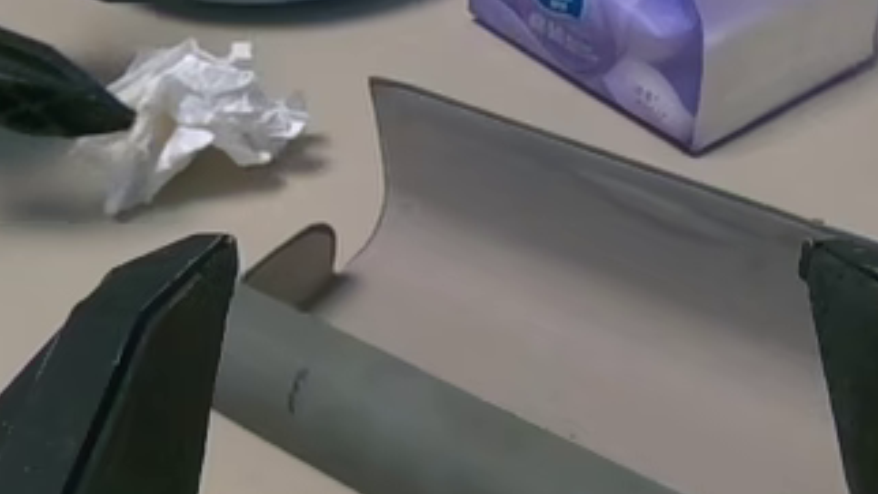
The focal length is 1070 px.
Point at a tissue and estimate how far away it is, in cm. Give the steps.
Pixel: (194, 99)
Endpoints: (79, 152), (261, 87)
Apparent size = √((261 - 79)² + (152 - 87)²) = 193 px
Physical size ≈ 5.7 cm
Depth = focal length × physical size / apparent size = 1070 × 5.7 / 193 = 31.6 cm
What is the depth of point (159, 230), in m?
0.32
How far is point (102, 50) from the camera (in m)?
0.40
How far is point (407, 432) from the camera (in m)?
0.22
